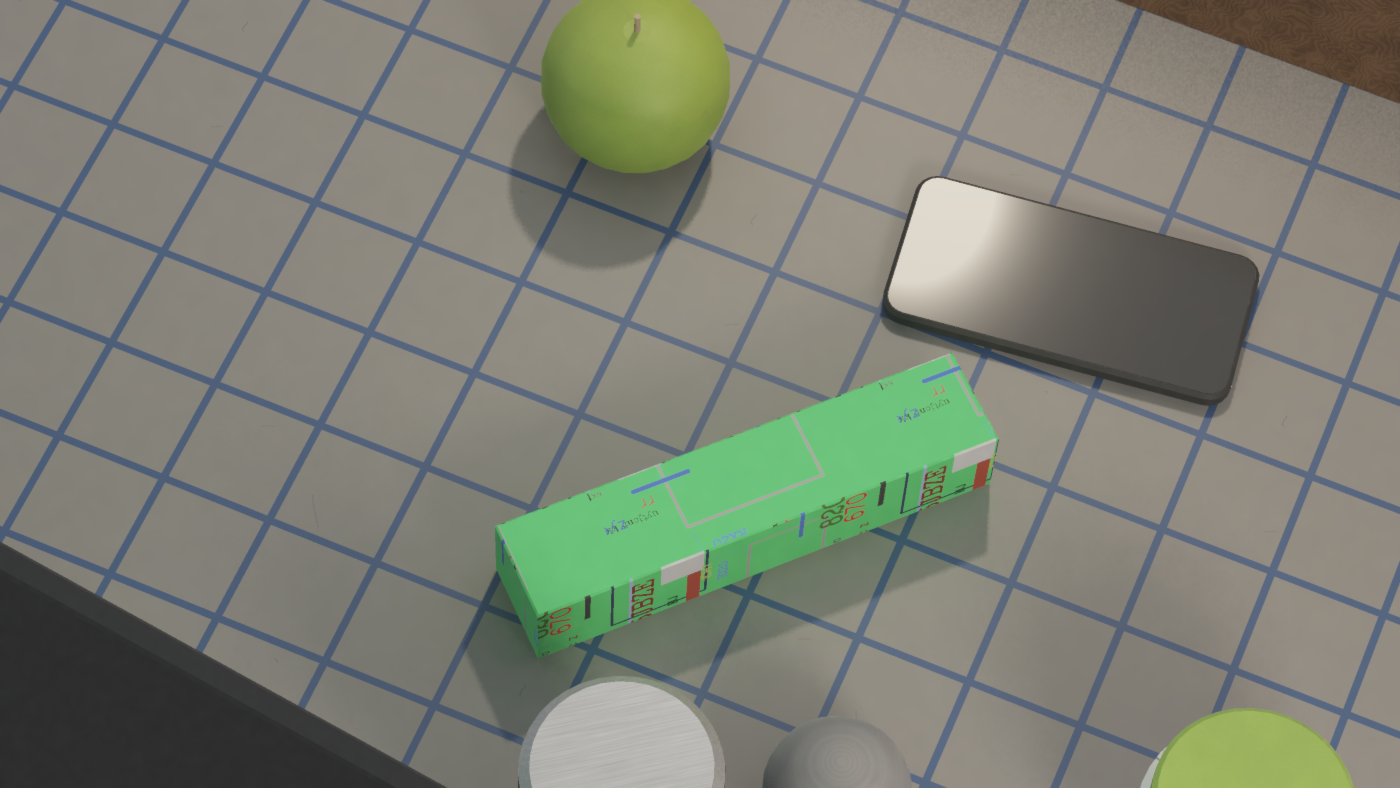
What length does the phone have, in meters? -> 0.15
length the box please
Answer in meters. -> 0.20
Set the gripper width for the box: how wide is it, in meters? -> 0.05
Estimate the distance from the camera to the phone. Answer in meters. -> 1.68
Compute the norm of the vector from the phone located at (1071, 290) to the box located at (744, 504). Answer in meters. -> 0.18
